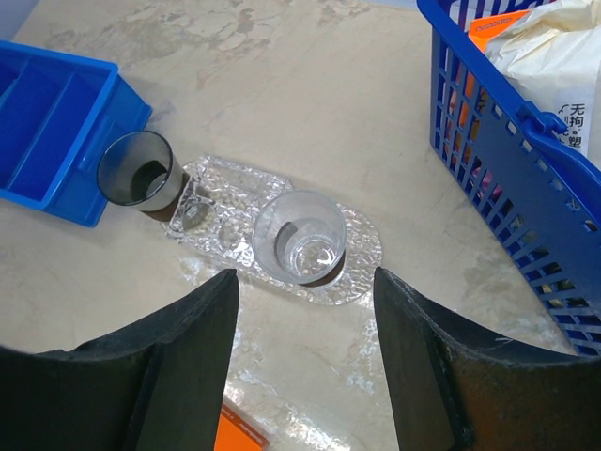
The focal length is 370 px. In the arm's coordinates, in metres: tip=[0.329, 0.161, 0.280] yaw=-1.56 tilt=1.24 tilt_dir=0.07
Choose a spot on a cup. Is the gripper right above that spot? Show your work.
Cup: at (141, 176)
Where the gripper would land: (350, 333)
Error right in the picture ≈ -0.225 m
Error up in the picture ≈ 0.168 m
Picture right, in the arm's axes = (cos(yaw), sin(yaw)) = (cos(-1.56), sin(-1.56)) = (0.011, -1.000)
Picture up, in the arm's axes = (-sin(yaw), cos(yaw)) = (1.000, 0.011)
Move = error right · picture right + error up · picture up = -0.225 · (0.011, -1.000) + 0.168 · (1.000, 0.011) = (0.166, 0.227) m
Goal = tip + move = (0.329, 0.161) + (0.166, 0.227) = (0.495, 0.388) m
Length of the move = √(0.166² + 0.227²) = 0.281 m
Lined up (within 0.02 m)? 0.281 ≥ 0.02, so no
